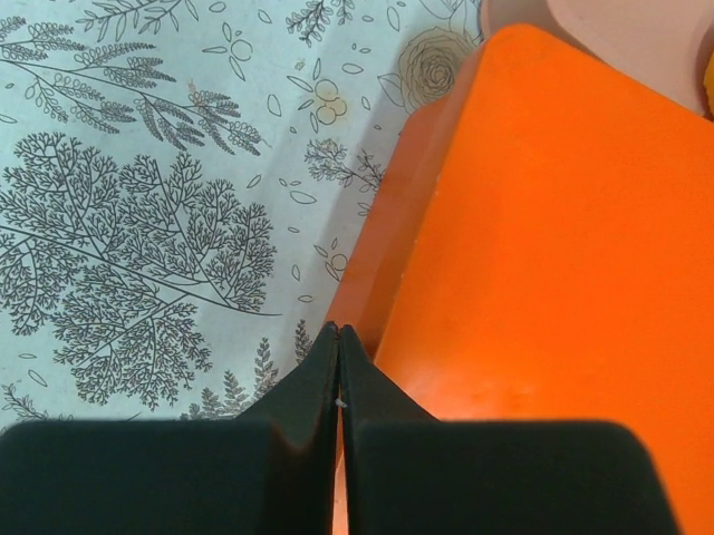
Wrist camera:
Q: I'd like the distance from the camera to pixel (x=266, y=294). No need to be exact.
A: 8 inches
Q: Which one is closer to the lens, pixel (x=86, y=127) or pixel (x=483, y=268), in this image?
A: Pixel (x=483, y=268)
Q: Of pixel (x=452, y=285) and pixel (x=209, y=454), which sits deeper in the scene?
A: Pixel (x=452, y=285)
Q: What's the spatial distance between pixel (x=86, y=127) and pixel (x=695, y=73)? No need to be exact.
A: 10 inches
Q: How far into the scene is pixel (x=498, y=134), counting from the camera? No need to be exact.
A: 6 inches
Q: what is distance of pixel (x=695, y=73) to the camera
No need to be exact.
A: 9 inches
Q: Find the distance between pixel (x=209, y=454) and pixel (x=483, y=268). No need to be exact.
A: 5 inches
